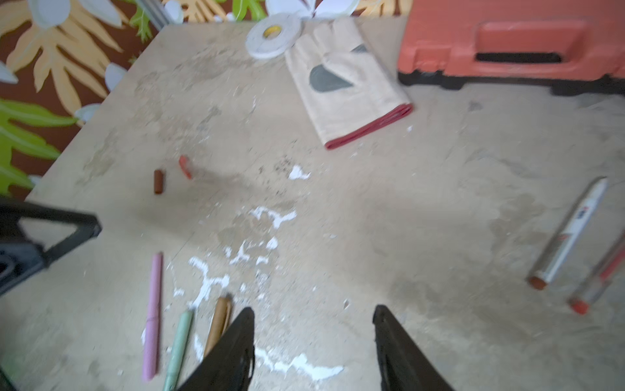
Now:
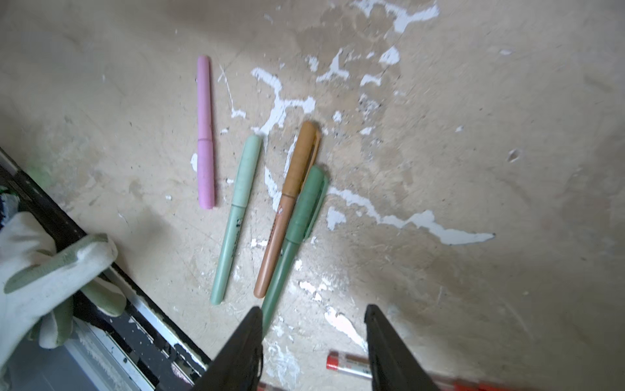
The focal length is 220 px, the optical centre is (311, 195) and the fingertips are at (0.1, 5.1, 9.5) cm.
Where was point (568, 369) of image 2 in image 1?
out of view
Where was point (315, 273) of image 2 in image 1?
out of view
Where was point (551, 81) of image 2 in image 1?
[357, 252]
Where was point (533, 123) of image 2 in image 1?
[353, 280]
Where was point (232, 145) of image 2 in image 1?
[172, 318]
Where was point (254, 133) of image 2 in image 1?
[188, 307]
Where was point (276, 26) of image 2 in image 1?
[206, 228]
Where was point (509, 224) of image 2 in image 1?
[351, 357]
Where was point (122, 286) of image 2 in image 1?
out of view
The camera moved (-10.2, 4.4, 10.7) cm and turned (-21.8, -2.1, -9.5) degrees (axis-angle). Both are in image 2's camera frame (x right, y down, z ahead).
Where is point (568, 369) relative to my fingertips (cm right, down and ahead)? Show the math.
Same point in image 1: out of view, so can't triangulate
Depth ≈ 13.2 cm
Right of the camera ≈ 15.5 cm
Down from the camera ≈ 9.8 cm
From the fingertips = (right, down, depth) − fingertips = (15.5, 9.8, 13.2) − (0.1, 5.1, 9.5) = (15.4, 4.7, 3.7) cm
If I closed now, would that point be between the fingertips? no
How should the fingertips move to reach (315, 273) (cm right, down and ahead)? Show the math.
Same point in image 1: out of view, so can't triangulate
Depth ≈ 17.4 cm
Right of the camera ≈ 0.4 cm
Down from the camera ≈ 5.8 cm
From the fingertips = (right, down, depth) − fingertips = (0.4, 5.8, 17.4) − (0.1, 5.1, 9.5) = (0.3, 0.7, 7.9) cm
If I closed now, would that point be between the fingertips? no
